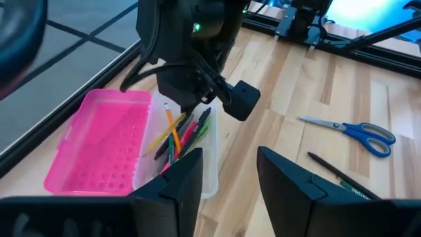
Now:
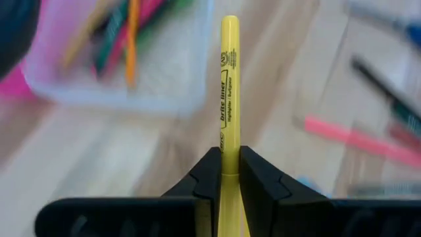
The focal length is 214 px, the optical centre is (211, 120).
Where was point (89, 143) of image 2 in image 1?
hidden
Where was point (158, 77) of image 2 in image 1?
hidden
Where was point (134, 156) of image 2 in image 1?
hidden
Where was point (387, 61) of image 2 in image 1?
[333, 150]
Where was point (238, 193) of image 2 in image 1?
moved
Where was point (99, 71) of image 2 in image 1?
hidden
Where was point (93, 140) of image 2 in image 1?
hidden
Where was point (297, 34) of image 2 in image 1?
[271, 140]
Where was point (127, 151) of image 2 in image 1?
hidden
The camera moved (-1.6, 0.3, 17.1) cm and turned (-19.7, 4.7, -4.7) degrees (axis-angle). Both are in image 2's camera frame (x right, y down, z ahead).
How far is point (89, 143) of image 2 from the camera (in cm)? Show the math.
In image 1: hidden, so can't triangulate
Estimated depth ≈ 18.1 cm
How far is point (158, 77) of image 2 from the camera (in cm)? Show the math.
In image 1: hidden, so can't triangulate
Estimated depth ≈ 20.7 cm
